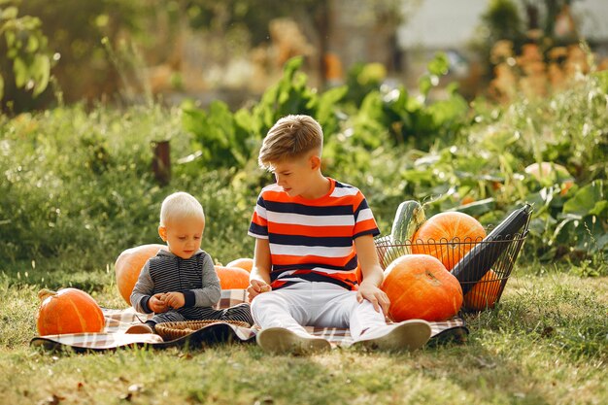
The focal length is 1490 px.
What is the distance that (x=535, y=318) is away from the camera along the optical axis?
7.61 meters

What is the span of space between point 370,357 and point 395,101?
1027 centimetres

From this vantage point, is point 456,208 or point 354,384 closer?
point 354,384

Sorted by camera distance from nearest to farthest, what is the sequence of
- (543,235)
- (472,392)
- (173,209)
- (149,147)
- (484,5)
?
1. (472,392)
2. (173,209)
3. (543,235)
4. (149,147)
5. (484,5)

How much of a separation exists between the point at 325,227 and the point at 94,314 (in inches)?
47.4

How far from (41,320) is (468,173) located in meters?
5.29

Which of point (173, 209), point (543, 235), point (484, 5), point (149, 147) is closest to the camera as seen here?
point (173, 209)

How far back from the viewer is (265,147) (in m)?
7.15

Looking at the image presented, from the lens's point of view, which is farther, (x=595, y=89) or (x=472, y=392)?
(x=595, y=89)

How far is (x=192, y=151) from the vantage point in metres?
13.9

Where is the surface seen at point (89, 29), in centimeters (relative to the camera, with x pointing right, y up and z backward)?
(-431, 348, -3003)

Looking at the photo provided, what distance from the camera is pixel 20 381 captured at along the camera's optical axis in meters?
5.74

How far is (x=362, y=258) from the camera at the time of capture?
287 inches

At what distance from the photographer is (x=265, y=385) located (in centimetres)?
538

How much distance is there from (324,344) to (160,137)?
25.3 feet

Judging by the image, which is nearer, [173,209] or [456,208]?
[173,209]

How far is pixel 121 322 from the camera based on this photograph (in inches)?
302

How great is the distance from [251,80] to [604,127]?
1050 inches

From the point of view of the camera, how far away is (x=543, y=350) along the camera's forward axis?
6.55 metres

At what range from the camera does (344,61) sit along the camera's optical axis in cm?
4517

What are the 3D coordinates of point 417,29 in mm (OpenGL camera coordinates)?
(3660, 5592, -48310)

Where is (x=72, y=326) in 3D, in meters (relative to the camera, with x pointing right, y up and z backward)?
(-1.09, -0.59, -7.05)

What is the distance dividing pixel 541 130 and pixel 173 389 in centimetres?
791
